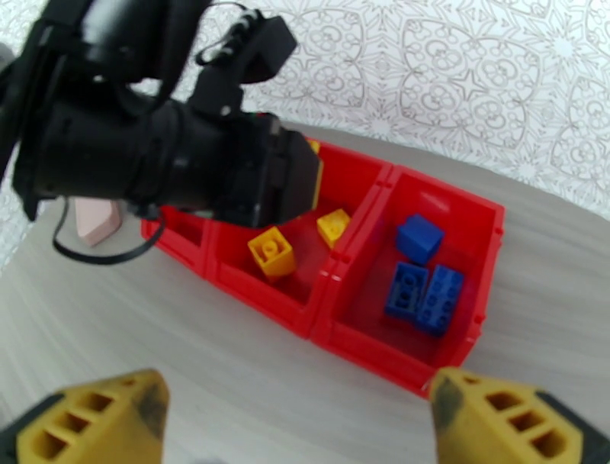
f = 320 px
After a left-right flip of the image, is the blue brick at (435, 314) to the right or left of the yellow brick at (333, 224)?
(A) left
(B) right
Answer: A
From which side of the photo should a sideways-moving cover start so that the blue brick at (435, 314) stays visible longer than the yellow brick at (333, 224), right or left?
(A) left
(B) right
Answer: A
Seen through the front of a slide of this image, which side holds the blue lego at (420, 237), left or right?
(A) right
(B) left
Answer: A
